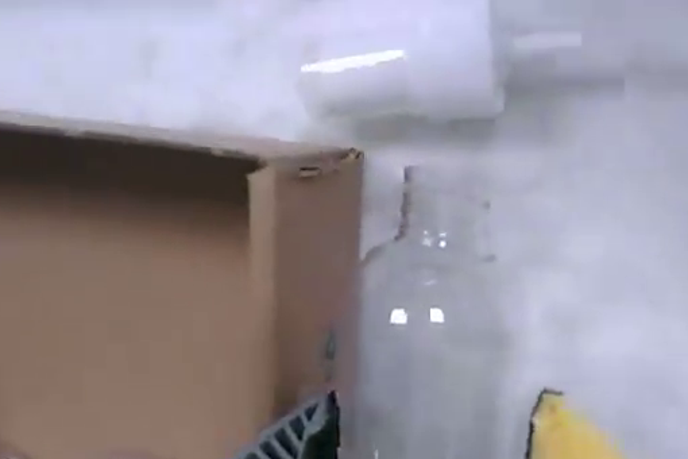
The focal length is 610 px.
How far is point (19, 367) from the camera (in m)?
0.209
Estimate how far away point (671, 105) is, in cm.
14.2
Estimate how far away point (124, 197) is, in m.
0.181
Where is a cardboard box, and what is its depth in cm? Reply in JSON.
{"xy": [154, 280], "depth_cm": 18.7}
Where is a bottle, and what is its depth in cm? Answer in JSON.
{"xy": [418, 458], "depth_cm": 18.1}
